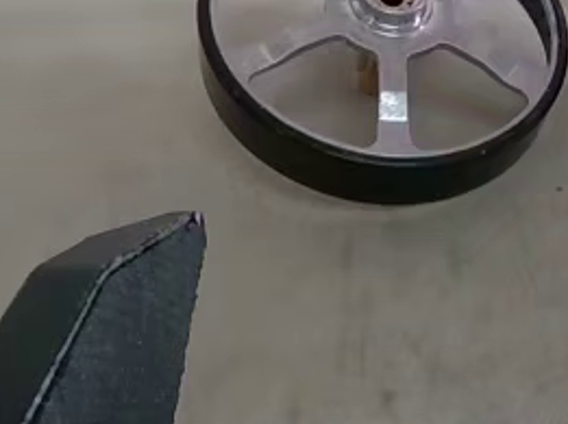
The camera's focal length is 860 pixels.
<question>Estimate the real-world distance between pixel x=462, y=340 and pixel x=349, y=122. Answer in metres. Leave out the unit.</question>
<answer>0.058</answer>
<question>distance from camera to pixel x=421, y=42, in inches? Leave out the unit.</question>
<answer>6.6</answer>
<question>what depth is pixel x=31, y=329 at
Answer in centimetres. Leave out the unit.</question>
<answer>7.3</answer>
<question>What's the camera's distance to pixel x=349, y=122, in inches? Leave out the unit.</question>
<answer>7.3</answer>
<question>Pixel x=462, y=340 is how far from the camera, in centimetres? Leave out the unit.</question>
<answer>15.0</answer>
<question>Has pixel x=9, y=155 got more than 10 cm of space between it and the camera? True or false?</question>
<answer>true</answer>
